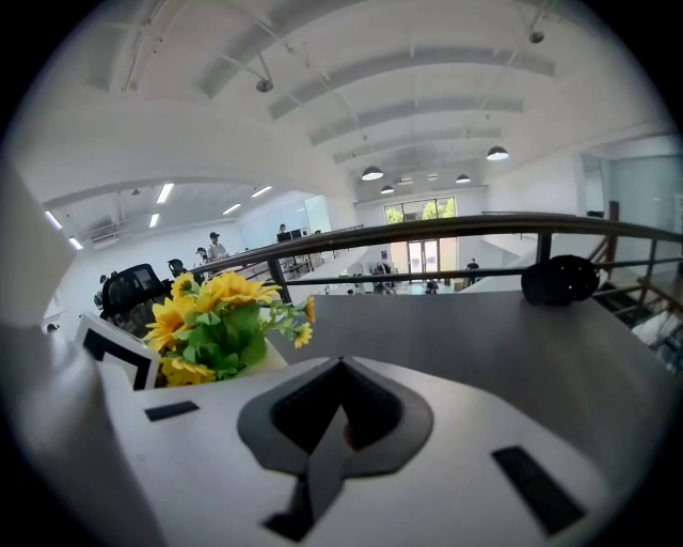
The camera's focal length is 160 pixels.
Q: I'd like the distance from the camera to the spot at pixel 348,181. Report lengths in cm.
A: Approximately 620.4 cm.
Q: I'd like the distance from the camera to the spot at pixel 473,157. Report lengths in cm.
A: Approximately 422.5 cm.
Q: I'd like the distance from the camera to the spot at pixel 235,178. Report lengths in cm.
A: Approximately 207.8 cm.
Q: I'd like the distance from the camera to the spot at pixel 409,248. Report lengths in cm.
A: Approximately 700.0 cm.
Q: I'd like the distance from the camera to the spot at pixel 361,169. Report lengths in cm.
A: Approximately 569.4 cm.
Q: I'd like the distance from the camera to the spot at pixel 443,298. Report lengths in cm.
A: Approximately 51.5 cm.
